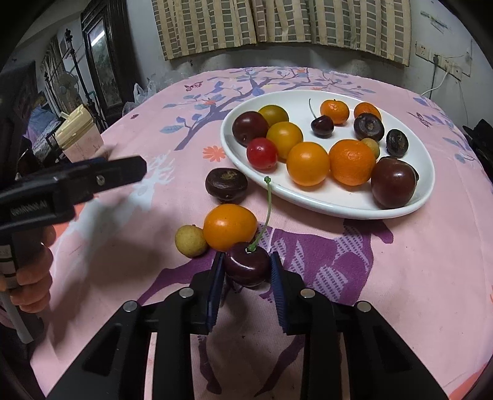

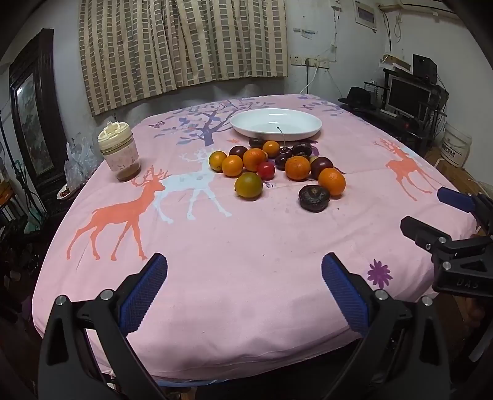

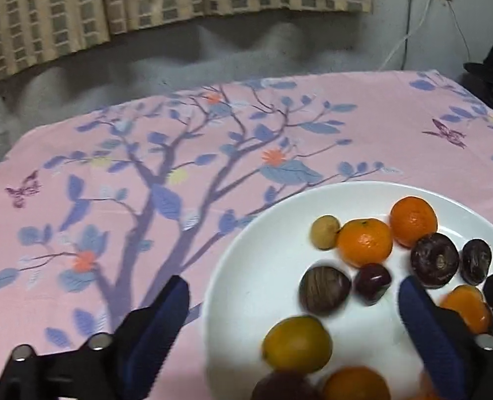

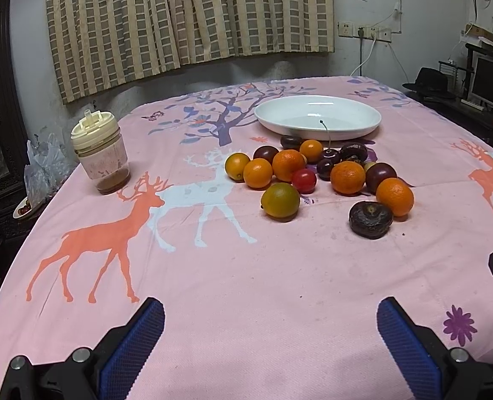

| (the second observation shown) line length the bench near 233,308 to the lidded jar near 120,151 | 36.0 cm. |
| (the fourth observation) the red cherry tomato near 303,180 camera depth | 31.1 cm. |
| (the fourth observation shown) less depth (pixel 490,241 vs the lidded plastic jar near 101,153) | Pixel 490,241. |
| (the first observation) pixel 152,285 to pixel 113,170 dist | 9.4 cm. |
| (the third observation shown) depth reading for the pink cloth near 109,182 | 33.5 cm. |
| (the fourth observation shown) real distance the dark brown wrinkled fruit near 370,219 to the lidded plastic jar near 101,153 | 37.4 cm. |
